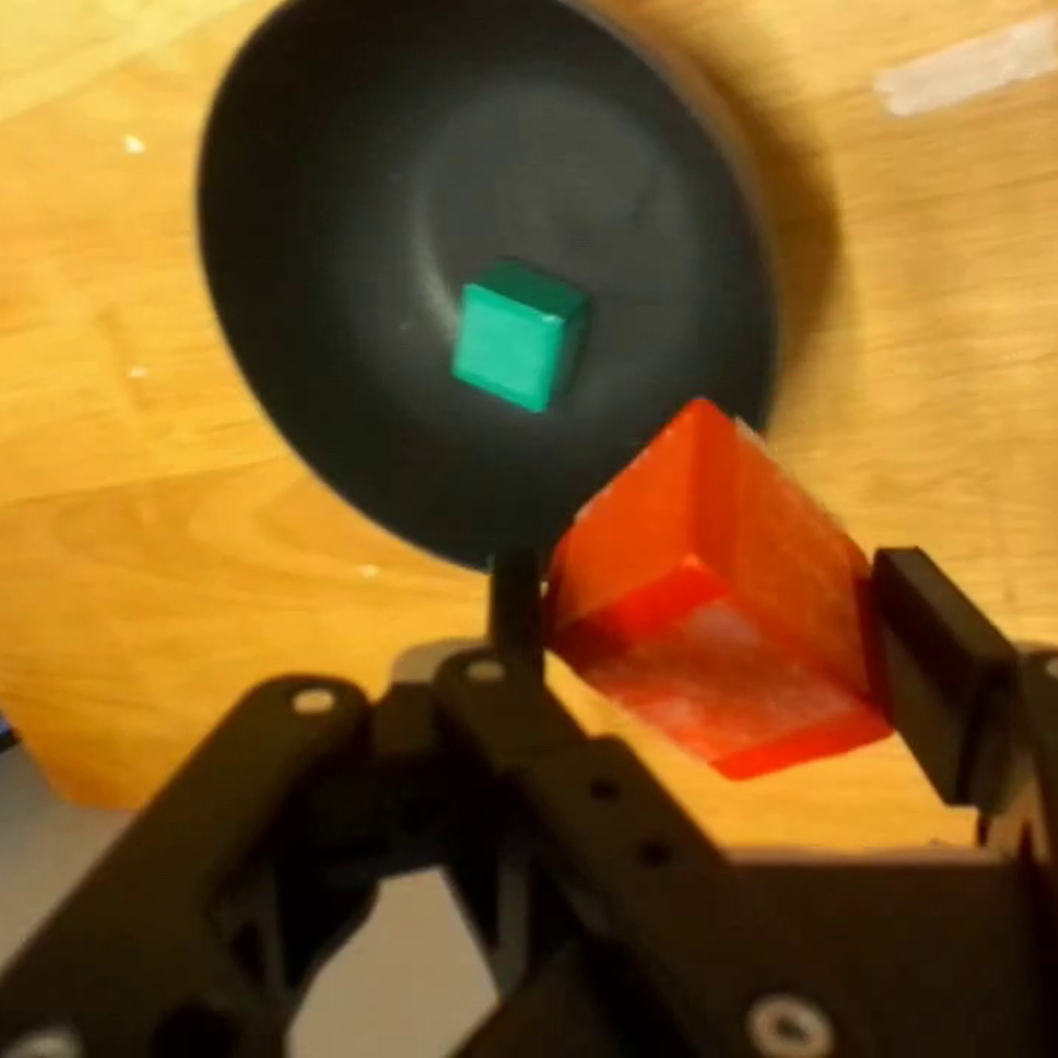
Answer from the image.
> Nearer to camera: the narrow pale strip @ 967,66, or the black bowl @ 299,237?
the narrow pale strip
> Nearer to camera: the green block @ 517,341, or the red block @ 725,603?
the red block
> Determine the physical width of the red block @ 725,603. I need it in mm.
51 mm
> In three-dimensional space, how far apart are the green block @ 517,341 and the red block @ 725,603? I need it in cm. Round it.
21 cm
